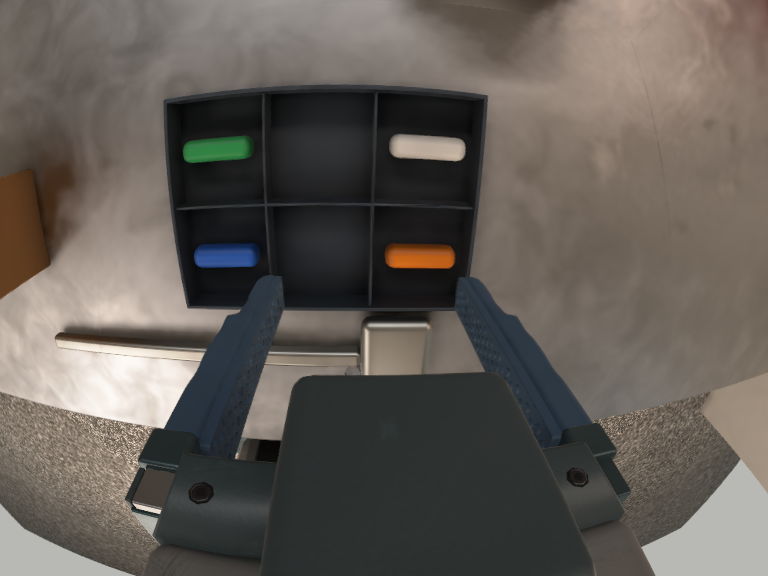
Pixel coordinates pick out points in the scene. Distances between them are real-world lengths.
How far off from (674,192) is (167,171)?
441 millimetres

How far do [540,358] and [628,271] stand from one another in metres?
0.276

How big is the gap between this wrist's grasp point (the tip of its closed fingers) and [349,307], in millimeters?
105

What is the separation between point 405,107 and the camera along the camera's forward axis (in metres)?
0.232

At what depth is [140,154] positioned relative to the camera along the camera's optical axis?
0.755 ft

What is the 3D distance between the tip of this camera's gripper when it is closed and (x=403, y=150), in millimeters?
112

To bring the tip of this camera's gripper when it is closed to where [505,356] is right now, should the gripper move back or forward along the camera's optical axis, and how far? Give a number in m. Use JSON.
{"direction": "back", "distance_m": 0.057}

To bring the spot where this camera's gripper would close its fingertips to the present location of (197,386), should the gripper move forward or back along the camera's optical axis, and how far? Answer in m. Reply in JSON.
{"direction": "back", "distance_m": 0.080}

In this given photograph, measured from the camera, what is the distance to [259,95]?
0.220 metres

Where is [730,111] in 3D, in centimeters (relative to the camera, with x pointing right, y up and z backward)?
(37.3, 19.0, -23.2)

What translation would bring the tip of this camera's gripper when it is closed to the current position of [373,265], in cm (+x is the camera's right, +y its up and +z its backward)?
(-0.2, 1.9, -11.2)

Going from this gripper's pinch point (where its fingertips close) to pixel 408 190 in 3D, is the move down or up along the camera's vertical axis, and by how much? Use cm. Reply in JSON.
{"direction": "up", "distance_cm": 7.3}

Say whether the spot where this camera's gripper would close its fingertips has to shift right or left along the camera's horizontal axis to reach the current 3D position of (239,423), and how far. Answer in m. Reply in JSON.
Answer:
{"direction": "left", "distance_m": 0.035}

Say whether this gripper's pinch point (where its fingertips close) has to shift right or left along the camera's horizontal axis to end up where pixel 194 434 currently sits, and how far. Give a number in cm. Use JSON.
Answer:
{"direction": "left", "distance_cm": 3.8}

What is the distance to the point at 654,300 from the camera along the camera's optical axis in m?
0.321

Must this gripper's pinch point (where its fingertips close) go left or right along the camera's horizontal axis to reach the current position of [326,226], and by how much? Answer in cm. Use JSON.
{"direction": "left", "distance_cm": 3.6}

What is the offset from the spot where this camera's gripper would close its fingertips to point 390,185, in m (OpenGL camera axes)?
(0.011, 0.076, -0.087)

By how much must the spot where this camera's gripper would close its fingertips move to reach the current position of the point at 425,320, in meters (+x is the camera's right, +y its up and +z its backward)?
(0.040, -0.024, -0.126)

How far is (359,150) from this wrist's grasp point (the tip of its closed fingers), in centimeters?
12.4

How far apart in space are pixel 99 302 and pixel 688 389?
0.755 meters
